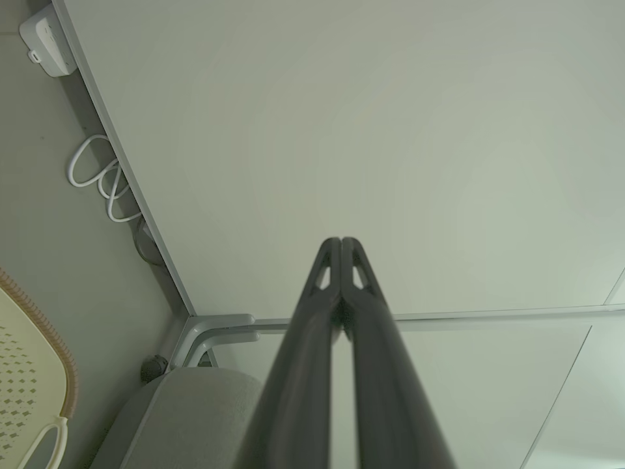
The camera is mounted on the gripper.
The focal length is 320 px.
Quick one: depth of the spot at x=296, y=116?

Estimated at 58.4 cm.

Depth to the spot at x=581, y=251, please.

69.5 cm from the camera.

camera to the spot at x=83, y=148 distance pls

Close to 66.4 cm.

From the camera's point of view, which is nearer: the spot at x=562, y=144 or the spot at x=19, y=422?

The spot at x=19, y=422.

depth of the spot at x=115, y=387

Close to 73.0 cm.

